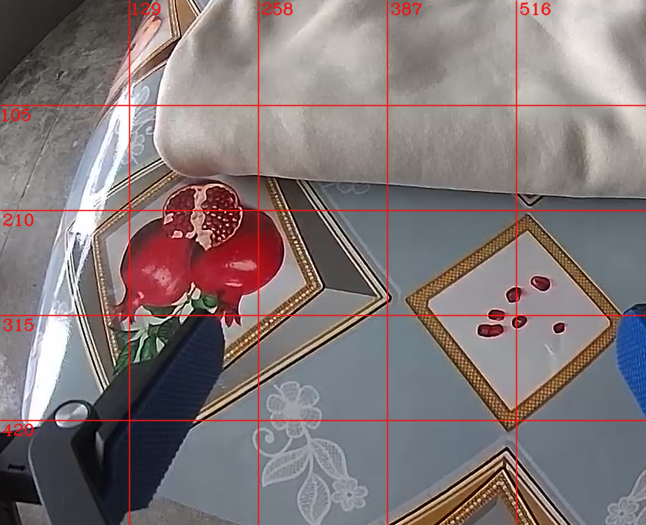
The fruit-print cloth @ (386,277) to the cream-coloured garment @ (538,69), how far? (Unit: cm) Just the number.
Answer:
12.5
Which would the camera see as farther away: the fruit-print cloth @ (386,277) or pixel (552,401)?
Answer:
fruit-print cloth @ (386,277)
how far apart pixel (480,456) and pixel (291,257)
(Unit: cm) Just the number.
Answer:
11.6
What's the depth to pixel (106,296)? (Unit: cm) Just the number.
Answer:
23.0
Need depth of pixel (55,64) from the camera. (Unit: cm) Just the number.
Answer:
111.4
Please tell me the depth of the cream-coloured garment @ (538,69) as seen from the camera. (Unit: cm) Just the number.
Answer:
20.8
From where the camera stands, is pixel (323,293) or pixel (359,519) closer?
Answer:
pixel (359,519)
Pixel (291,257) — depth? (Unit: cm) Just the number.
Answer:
22.1
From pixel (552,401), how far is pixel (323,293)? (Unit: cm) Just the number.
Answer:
10.4
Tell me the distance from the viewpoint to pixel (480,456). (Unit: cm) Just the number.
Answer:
17.1
